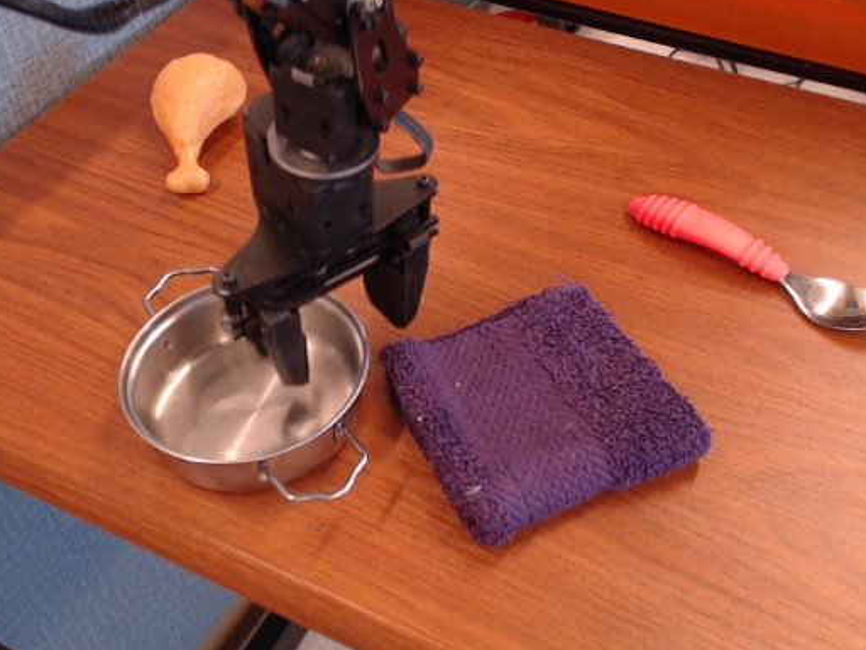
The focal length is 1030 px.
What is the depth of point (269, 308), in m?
0.389
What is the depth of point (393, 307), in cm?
45.1
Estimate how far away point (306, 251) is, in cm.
39.1
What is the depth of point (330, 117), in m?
0.343
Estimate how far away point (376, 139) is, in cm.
36.8
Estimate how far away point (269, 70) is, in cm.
34.3
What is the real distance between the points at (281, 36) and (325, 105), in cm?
3.3
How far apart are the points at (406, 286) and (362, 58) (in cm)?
13.2
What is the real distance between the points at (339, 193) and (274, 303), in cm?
5.1
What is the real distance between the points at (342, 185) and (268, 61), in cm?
5.0
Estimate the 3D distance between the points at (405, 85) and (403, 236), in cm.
7.9
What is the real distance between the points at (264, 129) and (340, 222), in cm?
4.3
